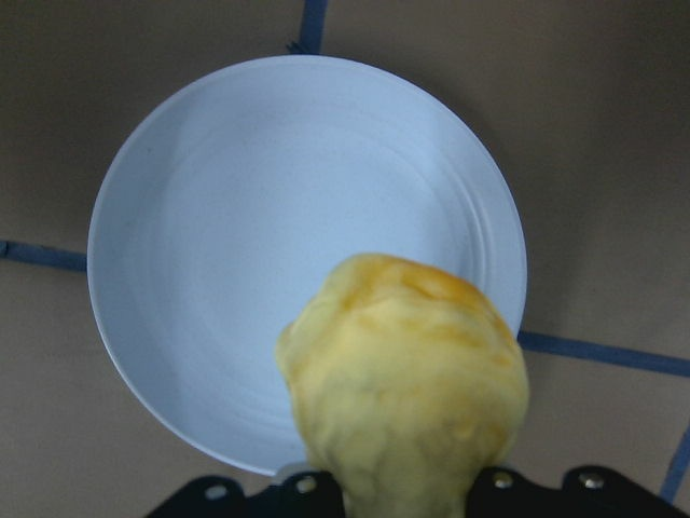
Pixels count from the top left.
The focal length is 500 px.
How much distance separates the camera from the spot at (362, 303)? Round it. Around 0.16 m
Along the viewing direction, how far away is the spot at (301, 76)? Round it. Around 0.22 m
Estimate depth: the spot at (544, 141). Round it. Around 0.24 m
